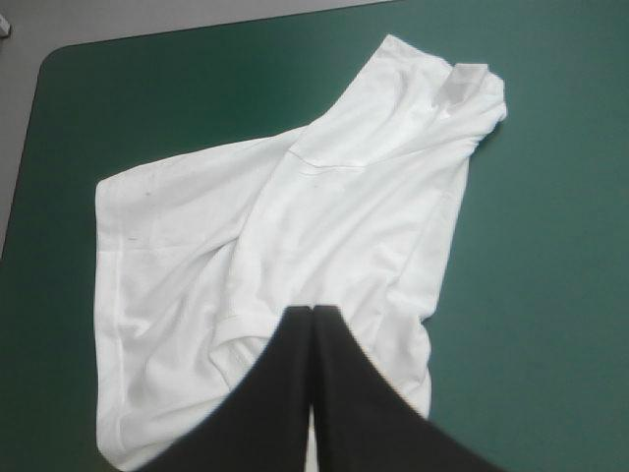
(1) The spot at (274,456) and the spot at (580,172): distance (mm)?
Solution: 475 millimetres
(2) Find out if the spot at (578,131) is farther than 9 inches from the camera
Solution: Yep
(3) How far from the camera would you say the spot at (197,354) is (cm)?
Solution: 40 centimetres
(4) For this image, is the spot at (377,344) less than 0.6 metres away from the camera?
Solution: Yep
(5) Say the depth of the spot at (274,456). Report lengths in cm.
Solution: 6 centimetres
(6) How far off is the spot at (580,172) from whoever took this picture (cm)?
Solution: 46 centimetres
